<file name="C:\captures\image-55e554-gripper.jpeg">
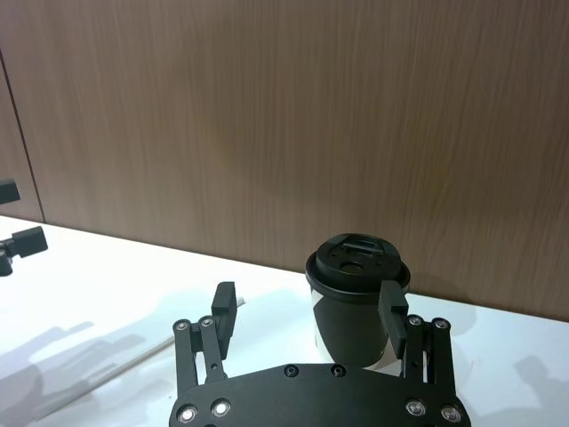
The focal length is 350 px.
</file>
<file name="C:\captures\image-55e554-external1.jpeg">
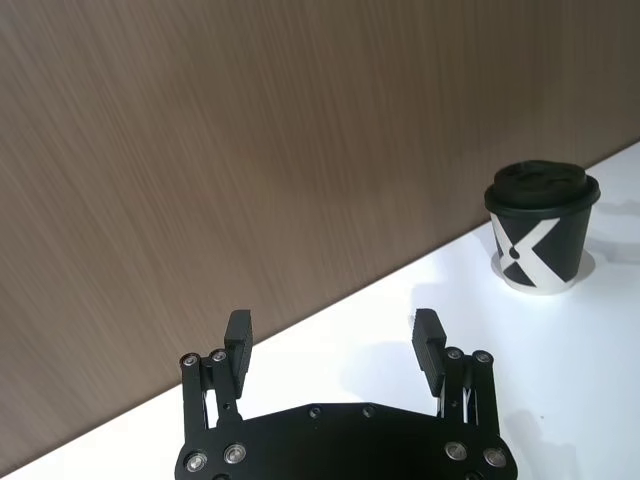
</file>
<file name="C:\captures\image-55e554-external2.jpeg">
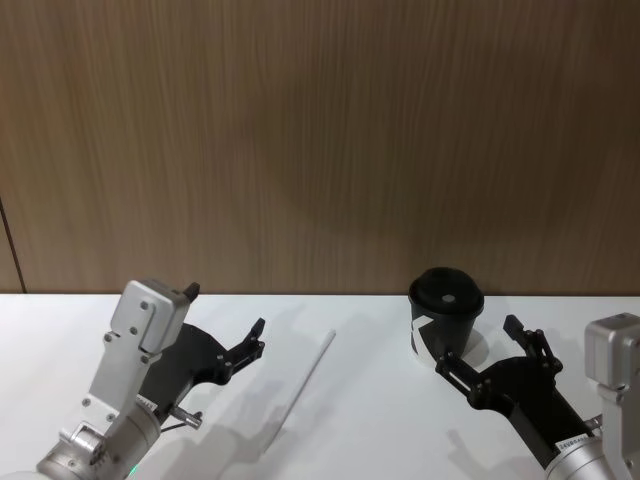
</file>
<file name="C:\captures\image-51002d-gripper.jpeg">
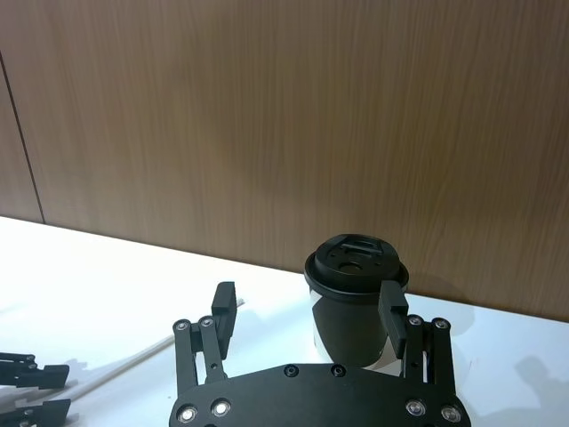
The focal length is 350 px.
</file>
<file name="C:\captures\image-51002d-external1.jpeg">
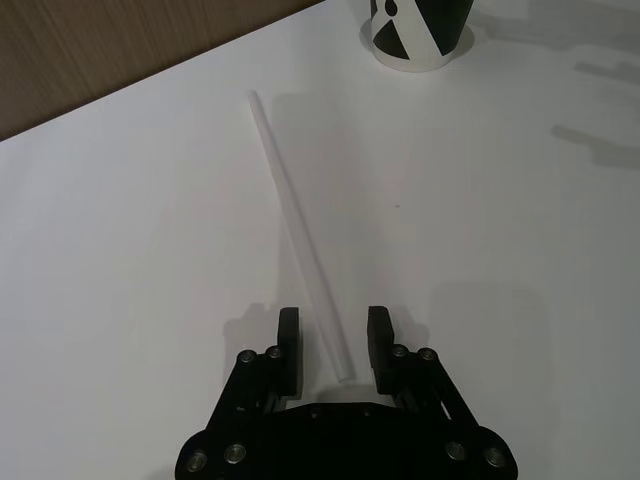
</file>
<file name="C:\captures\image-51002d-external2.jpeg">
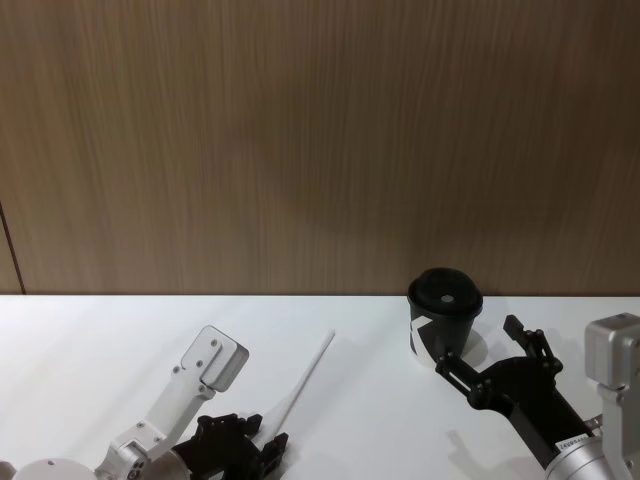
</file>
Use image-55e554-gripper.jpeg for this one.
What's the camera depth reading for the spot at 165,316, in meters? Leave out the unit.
0.388

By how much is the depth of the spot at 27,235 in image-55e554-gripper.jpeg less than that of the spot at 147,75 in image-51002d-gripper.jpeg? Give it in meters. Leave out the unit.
0.200

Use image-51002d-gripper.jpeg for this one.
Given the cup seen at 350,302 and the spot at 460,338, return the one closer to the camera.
cup seen at 350,302

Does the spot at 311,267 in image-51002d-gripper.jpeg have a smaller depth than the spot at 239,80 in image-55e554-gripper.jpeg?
yep

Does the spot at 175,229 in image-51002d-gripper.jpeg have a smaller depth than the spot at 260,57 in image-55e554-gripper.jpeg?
nope

